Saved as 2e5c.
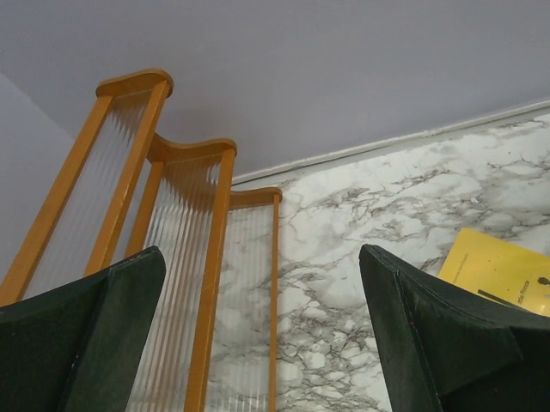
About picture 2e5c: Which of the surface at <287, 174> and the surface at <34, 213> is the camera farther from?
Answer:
surface at <287, 174>
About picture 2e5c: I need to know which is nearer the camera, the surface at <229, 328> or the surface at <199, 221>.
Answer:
surface at <229, 328>
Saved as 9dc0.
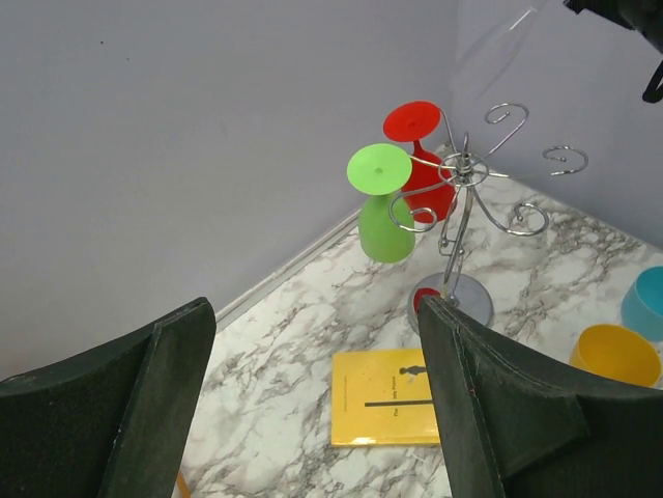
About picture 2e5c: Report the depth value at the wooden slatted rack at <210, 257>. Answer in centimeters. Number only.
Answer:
42.1
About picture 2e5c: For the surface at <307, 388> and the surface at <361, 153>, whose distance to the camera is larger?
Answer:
surface at <361, 153>
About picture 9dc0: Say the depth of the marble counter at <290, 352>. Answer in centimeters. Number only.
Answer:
71.8
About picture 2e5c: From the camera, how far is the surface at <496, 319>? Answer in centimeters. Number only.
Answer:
6.6
